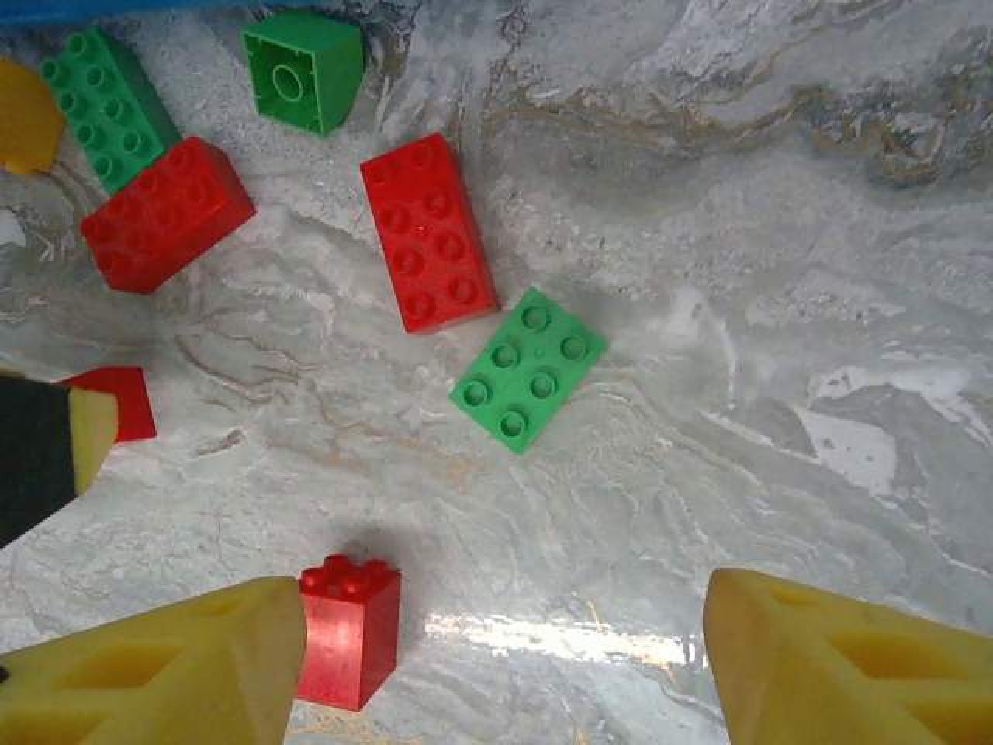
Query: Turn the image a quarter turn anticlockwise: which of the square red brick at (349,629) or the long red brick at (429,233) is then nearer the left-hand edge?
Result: the long red brick
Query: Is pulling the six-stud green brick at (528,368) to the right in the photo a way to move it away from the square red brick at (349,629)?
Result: yes
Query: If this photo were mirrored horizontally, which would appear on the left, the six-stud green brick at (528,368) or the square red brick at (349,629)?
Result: the six-stud green brick
